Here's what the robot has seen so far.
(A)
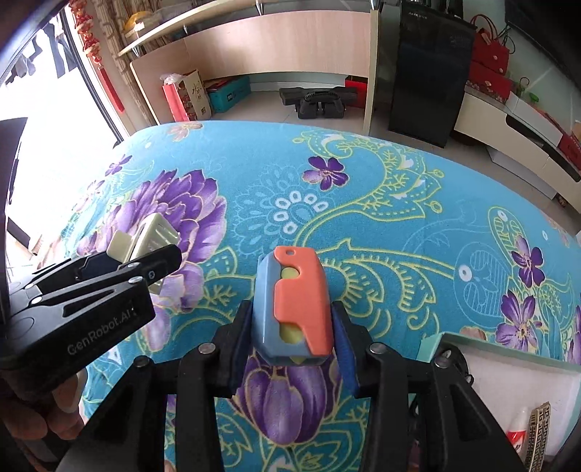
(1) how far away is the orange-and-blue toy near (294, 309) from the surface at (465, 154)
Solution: 131.5 centimetres.
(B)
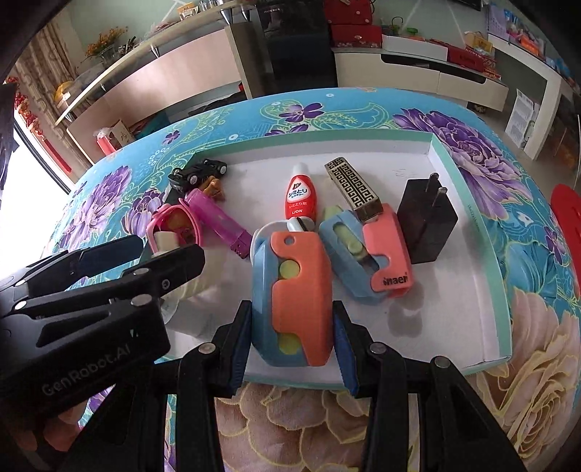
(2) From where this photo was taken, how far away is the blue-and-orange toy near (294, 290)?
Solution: 10.7 centimetres.
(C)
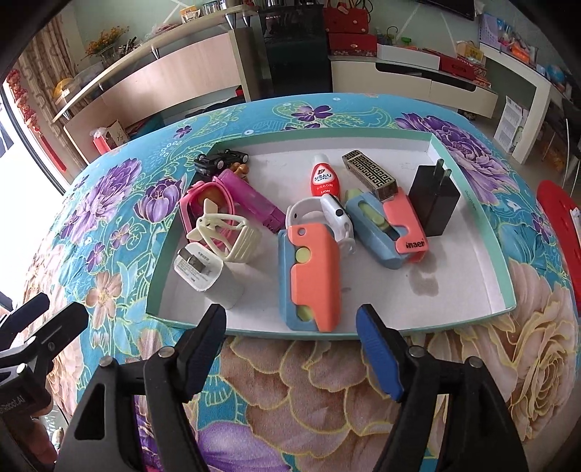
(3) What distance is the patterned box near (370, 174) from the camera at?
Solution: 18.6 centimetres.
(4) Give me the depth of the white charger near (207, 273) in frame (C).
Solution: 14.3 centimetres.
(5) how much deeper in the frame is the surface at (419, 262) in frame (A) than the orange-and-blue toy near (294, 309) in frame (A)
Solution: 4.7 centimetres.
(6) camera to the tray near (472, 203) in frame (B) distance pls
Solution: 13.8 centimetres.
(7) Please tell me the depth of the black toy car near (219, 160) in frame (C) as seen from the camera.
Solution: 22.2 centimetres.
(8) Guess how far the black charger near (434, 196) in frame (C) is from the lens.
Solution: 14.0 centimetres.
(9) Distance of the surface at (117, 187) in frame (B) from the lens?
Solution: 32.6 centimetres.
